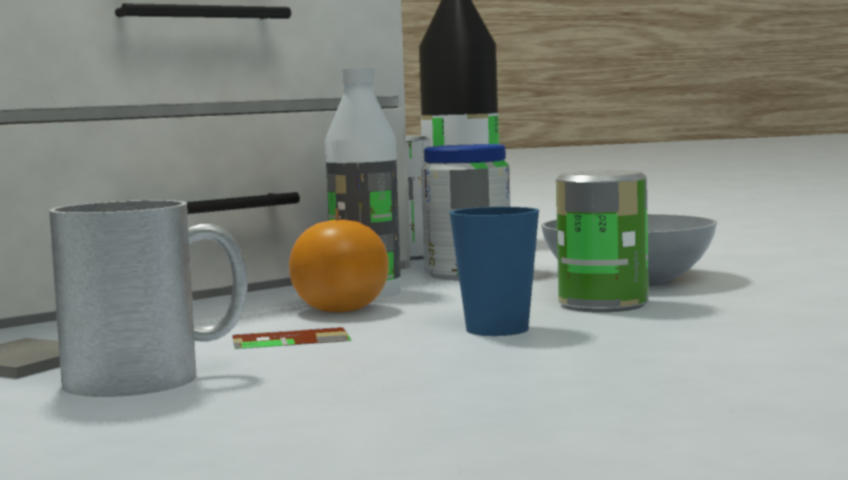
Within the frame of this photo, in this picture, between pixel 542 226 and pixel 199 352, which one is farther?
pixel 542 226

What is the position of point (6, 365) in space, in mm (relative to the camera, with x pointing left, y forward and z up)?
(280, 818, -84)

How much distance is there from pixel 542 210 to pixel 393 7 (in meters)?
0.673

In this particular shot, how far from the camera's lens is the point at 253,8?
1075mm

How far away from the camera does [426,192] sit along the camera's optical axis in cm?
118.0

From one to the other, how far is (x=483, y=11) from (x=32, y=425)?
3185 mm

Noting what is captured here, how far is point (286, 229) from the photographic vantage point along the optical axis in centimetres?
115.4

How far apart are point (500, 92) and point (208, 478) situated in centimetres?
327.1

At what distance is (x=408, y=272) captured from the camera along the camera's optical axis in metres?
1.237

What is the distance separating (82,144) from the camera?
1.019 meters

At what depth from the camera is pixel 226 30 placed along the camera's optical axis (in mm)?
1098

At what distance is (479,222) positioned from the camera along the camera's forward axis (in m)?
0.882

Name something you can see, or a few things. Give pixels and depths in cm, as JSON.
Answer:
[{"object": "mug", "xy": [132, 295], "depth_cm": 74.8}, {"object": "bottle", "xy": [365, 168], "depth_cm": 107.0}]

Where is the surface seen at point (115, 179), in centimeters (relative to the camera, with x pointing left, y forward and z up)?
(26.3, 104.0, 5.2)

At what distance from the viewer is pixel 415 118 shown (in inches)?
146.81

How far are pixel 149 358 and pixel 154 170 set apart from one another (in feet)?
1.119

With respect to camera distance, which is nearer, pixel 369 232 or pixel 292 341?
pixel 292 341

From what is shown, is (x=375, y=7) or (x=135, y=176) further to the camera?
(x=375, y=7)
